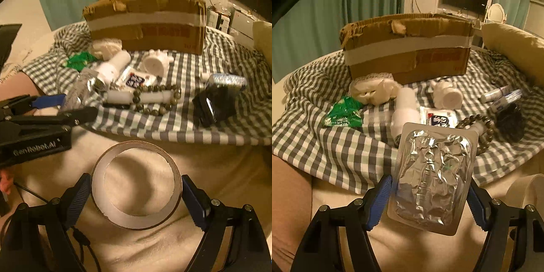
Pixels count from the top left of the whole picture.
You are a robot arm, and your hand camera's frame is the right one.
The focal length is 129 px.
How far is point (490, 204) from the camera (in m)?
0.074
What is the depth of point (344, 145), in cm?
14.1
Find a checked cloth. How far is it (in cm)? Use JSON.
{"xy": [333, 150], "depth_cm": 13.4}
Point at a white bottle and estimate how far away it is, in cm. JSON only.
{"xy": [403, 113], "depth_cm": 16.5}
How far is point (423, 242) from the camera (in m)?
0.121
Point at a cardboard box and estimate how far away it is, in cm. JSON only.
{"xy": [409, 54], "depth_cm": 18.9}
